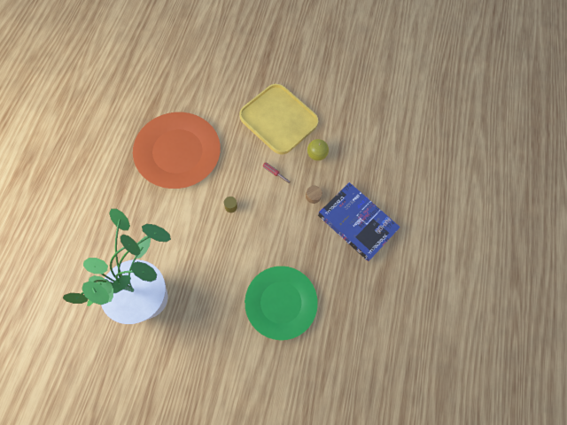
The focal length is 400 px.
Of the surface at (x=273, y=271) and the tray @ (x=278, y=119), the one in front from the camera's view is the surface at (x=273, y=271).
The scene depth at the cylinder @ (x=314, y=194) is 110.9 cm.
The z-distance from the camera to the surface at (x=311, y=193) is 110.9 cm.
